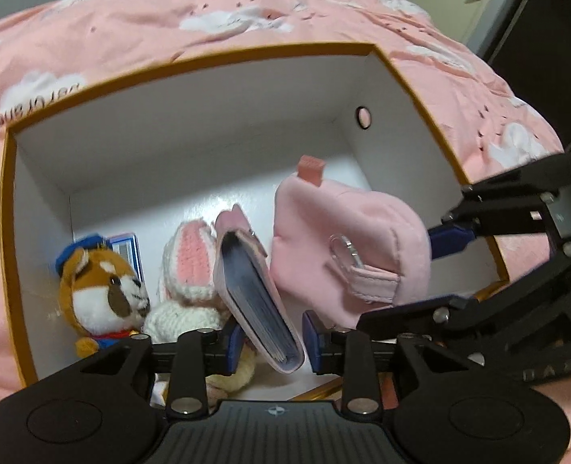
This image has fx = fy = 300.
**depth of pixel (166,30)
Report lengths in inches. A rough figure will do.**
15 inches.

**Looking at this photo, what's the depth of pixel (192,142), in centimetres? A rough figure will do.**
25 centimetres.

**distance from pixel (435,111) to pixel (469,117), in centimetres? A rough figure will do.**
11 centimetres.

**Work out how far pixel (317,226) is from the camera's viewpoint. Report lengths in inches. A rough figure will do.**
7 inches.

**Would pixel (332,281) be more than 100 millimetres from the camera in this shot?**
Yes.

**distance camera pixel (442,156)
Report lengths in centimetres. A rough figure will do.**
19 centimetres.

